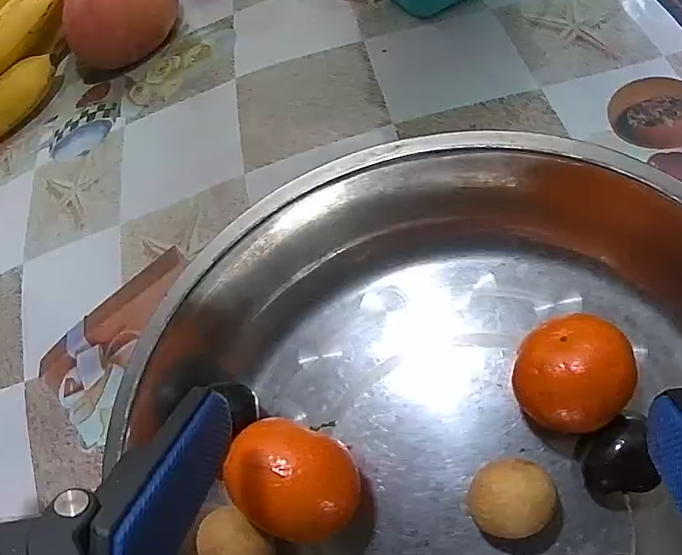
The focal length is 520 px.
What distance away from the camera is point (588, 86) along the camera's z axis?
19.5cm

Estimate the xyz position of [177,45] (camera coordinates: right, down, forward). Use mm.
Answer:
(-100, -131, 272)

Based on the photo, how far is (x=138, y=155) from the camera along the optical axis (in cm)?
24.2

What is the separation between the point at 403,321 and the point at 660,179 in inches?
3.86

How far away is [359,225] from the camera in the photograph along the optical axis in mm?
177

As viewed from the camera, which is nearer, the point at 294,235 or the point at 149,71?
the point at 294,235

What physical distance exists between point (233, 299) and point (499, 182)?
98 mm

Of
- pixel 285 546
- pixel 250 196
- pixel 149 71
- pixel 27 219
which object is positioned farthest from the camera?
pixel 149 71

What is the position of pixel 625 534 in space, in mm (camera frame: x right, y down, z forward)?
(86, 84, 132)

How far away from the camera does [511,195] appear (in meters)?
0.17

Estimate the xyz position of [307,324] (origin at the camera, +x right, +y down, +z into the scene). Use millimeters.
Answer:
(-12, 16, 184)

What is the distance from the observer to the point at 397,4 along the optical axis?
0.783 feet

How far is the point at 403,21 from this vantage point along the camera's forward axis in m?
0.23

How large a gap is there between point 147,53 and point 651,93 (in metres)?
0.27

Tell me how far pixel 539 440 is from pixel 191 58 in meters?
0.25

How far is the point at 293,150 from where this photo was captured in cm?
21.6

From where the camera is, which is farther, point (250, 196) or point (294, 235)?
point (250, 196)

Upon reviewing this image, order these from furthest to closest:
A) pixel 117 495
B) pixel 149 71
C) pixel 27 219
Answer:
1. pixel 149 71
2. pixel 27 219
3. pixel 117 495

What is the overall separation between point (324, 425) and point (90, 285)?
0.13 m

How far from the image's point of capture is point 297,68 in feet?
0.78

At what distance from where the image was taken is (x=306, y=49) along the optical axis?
0.24 metres

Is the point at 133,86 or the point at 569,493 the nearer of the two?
the point at 569,493

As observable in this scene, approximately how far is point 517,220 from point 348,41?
0.13 metres
